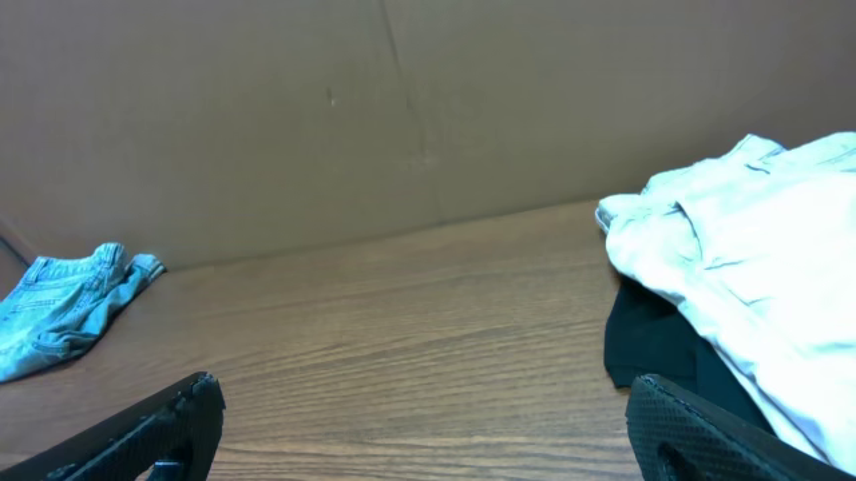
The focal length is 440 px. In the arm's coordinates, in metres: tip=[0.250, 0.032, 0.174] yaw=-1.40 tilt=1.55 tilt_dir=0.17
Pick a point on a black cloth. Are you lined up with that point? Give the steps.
Black cloth: at (656, 345)
Where the gripper would land if it went straight down: below the image
Offset right in the image ≈ 0.129 m
Offset up in the image ≈ 0.183 m
Image right, in the arm's axes = (cos(yaw), sin(yaw)) = (cos(-1.40), sin(-1.40)) = (0.170, -0.985)
Image up, in the arm's axes = (-sin(yaw), cos(yaw)) = (0.985, 0.170)
Move = offset right * image right + offset up * image up = 0.129 * (0.170, -0.985) + 0.183 * (0.985, 0.170) = (0.202, -0.096) m
Target = tip + move = (0.250, 0.032) + (0.202, -0.096) = (0.452, -0.064) m
Length of the move = sqrt(0.202^2 + (-0.096)^2) = 0.224 m
Lined up (within 0.02 m)? 0.224 >= 0.02, so no
